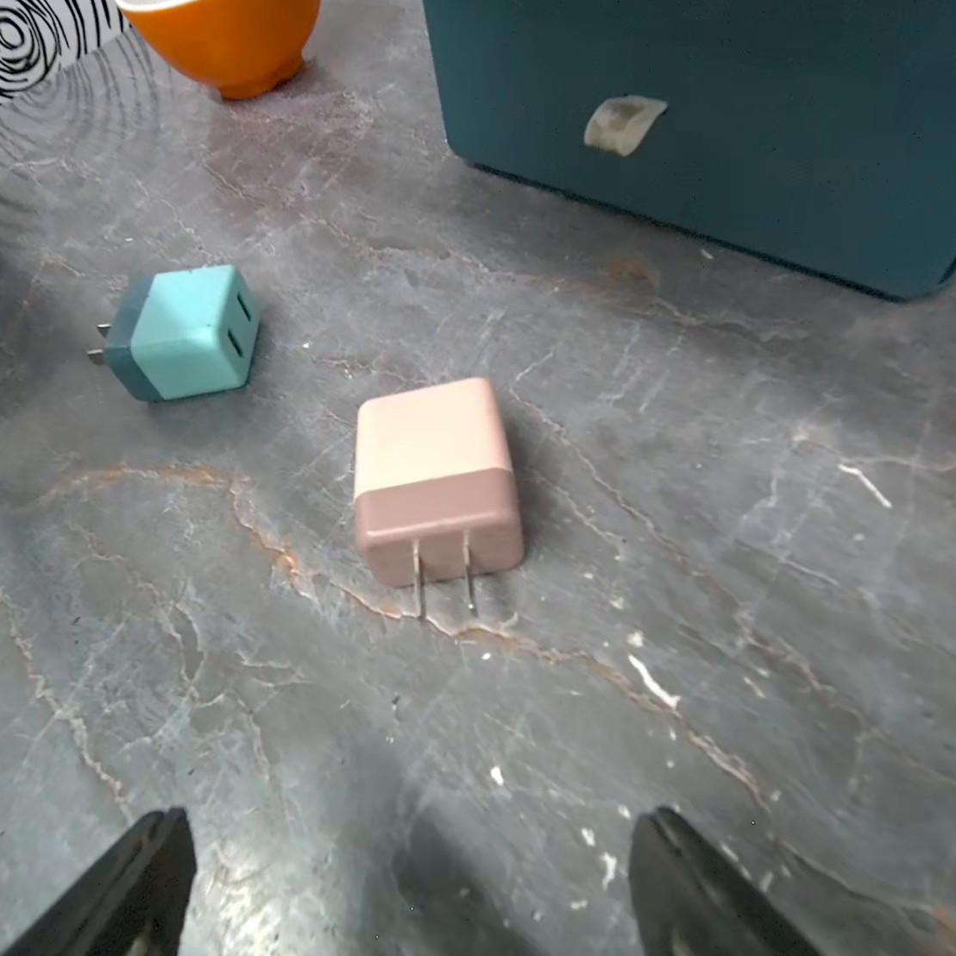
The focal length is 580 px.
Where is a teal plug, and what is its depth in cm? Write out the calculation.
Location: (182, 332)
Edge pixels: (105, 345), (258, 323)
Apparent span = √((258 − 105)² + (345 − 323)²) = 155 px
Real span ≈ 5.3 cm
Depth = focal length × real span ÷ apparent span = 580 × 5.3 ÷ 155 = 19.8 cm
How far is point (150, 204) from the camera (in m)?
0.303
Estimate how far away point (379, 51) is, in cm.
33.2
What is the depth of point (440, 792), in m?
0.134
